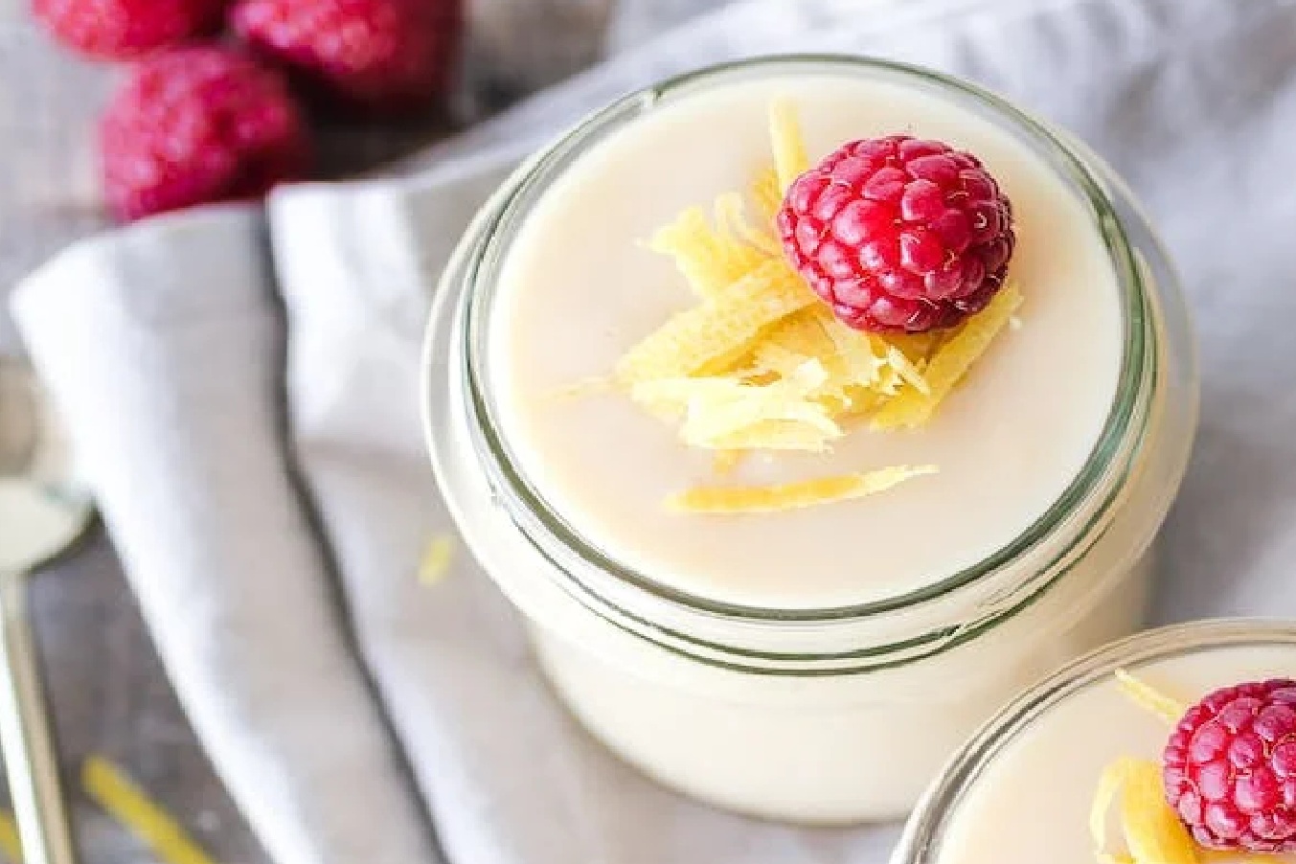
The fresh red raspberry at (898, 233) or point (38, 807), farther from camera? Answer in a sentence.
=> Of the pair the fresh red raspberry at (898, 233) and point (38, 807), the one farther out is point (38, 807).
What depth does the camera see the glass jar rim at (659, 594) at? Answer in a sentence.
=> From where the picture was taken, the glass jar rim at (659, 594) is about 350 mm away.
Give me the range from the camera to the glass jar at (842, 658). Answer in a sentence.
=> From the viewpoint of this photo, the glass jar at (842, 658) is 353 mm away.
From this vantage point, how far off is point (155, 571)? Answer in a sentence.
=> From the viewpoint of this photo, point (155, 571) is 395 mm away.
What's the depth of point (616, 793) in this frame? Answer in a sentence.
=> The picture puts point (616, 793) at a depth of 396 mm.
How far into the scene is point (1118, 816), counting from the camera? Answer in a sentence.
=> From the viewpoint of this photo, point (1118, 816) is 346 mm away.
